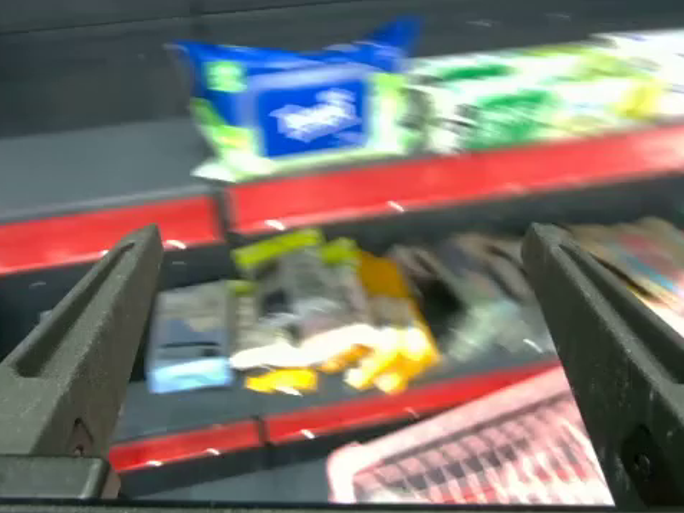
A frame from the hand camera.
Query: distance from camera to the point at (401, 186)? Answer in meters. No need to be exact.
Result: 0.37
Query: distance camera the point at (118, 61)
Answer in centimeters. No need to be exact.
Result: 54
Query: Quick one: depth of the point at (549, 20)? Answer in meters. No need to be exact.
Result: 0.65
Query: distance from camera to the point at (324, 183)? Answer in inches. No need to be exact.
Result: 14
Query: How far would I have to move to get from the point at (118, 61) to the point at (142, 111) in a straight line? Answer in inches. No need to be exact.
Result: 5
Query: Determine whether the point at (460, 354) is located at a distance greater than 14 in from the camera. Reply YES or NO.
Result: YES
